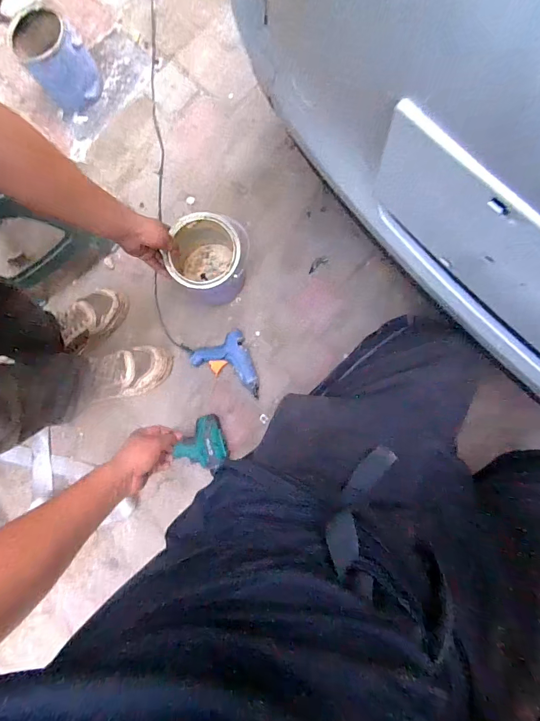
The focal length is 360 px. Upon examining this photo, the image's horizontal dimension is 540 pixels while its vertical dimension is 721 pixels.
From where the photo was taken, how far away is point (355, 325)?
0.837 meters

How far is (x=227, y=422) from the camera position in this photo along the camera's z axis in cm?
86.9

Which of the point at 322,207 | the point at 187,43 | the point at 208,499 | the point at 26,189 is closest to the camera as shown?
the point at 208,499

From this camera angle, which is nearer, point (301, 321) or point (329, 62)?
point (329, 62)

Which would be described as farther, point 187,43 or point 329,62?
point 187,43

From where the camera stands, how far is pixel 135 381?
2.823ft

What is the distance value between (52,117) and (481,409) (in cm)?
141.0

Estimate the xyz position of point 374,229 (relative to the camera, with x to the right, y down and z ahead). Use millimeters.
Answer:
(155, -195, 533)

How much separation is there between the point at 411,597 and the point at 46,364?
0.759 m

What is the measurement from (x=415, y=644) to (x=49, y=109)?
1.395 metres

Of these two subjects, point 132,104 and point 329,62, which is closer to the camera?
point 329,62

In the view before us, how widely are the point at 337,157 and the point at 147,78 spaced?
0.773 m

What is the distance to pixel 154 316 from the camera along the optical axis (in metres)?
0.912

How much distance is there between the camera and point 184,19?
0.951 meters

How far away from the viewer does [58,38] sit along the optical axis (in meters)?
0.854

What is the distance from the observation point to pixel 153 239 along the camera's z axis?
67.6 centimetres

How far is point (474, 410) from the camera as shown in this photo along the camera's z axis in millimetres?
937

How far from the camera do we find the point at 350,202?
0.543 metres

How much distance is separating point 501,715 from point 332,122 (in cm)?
69.2

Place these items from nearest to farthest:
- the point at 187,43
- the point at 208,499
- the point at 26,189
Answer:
the point at 208,499 → the point at 26,189 → the point at 187,43

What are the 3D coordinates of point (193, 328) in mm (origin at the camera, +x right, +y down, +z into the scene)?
(-193, -82, 903)

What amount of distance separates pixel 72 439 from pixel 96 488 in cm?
52.7

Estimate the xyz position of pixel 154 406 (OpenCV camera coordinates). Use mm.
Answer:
(-282, 113, 876)
